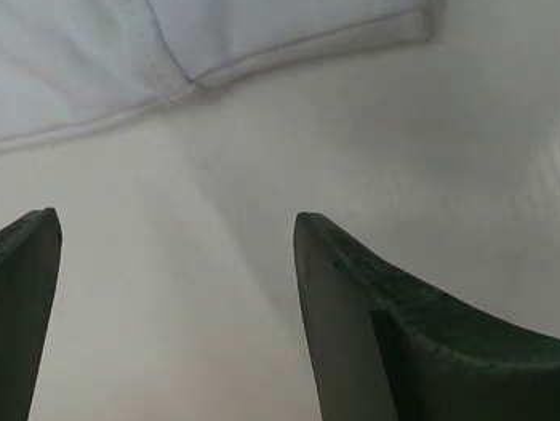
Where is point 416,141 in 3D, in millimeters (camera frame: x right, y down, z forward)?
(35, -18, 166)

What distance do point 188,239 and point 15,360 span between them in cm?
10.0

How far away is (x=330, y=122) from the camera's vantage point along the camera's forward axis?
17.1 centimetres

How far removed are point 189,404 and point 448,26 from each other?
17.9cm

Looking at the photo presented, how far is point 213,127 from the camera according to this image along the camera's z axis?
0.605ft

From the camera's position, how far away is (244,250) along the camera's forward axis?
205 mm

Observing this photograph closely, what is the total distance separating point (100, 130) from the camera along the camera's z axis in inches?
7.87

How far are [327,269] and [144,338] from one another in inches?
5.81

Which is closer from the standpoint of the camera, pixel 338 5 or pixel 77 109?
pixel 338 5

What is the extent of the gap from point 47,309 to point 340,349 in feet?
0.23

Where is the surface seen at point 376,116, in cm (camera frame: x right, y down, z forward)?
(2.5, -2.5, 16.6)

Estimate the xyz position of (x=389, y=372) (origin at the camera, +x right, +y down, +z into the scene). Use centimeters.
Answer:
(1.3, 2.0, 8.2)

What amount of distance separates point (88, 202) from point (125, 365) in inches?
3.07

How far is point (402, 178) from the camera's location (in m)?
0.17

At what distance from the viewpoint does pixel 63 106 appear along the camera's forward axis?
0.645ft

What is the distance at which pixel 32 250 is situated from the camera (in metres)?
0.13

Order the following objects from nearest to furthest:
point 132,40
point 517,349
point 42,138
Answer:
point 517,349 < point 132,40 < point 42,138

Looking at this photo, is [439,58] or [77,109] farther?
[77,109]

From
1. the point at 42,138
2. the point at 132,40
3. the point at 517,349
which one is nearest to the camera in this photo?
the point at 517,349

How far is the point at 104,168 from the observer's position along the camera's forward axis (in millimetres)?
208

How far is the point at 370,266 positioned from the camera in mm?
107

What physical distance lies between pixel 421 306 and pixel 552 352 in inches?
0.90
